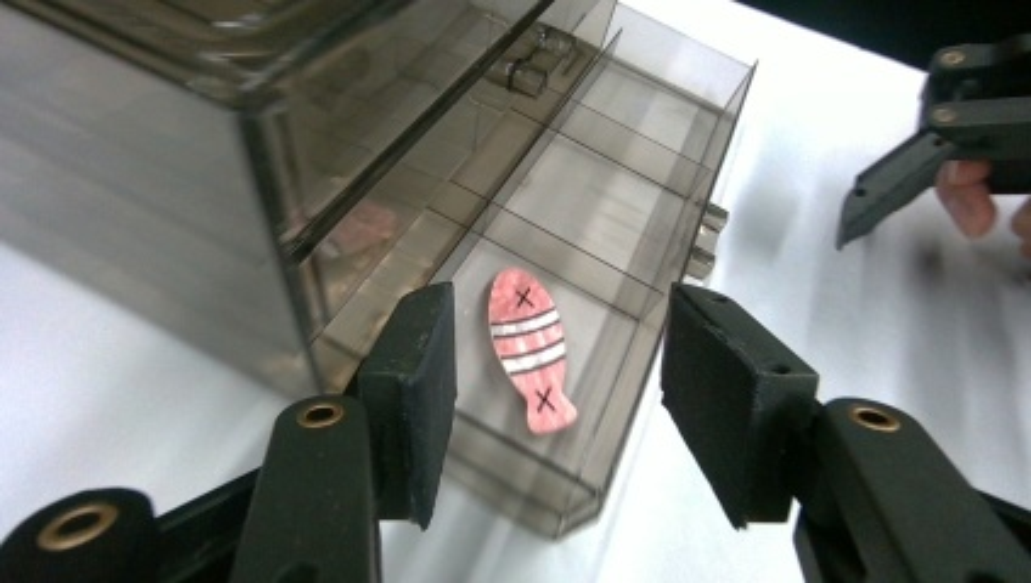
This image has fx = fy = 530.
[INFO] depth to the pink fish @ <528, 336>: 6.4 inches
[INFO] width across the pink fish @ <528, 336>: 0.8 inches
